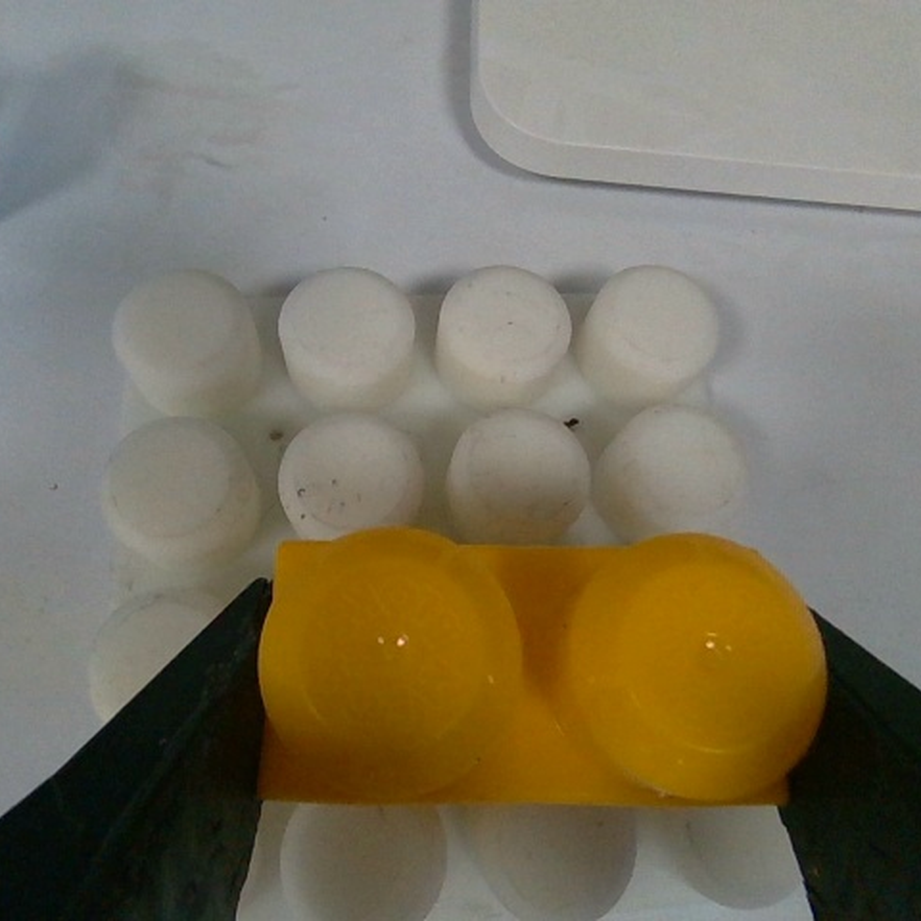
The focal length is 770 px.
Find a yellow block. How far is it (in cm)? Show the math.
Location: (651, 672)
Edge pixels: (259, 664), (825, 671)
Apparent span = sqrt((825 - 259)^2 + (671 - 664)^2) = 566 px
Physical span ≈ 5.7 cm
Distance from the camera = focal length * physical span / apparent span = 770 * 5.7 / 566 = 7.8 cm
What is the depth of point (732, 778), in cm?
7.3
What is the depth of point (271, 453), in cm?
15.6
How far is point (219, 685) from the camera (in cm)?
7.7
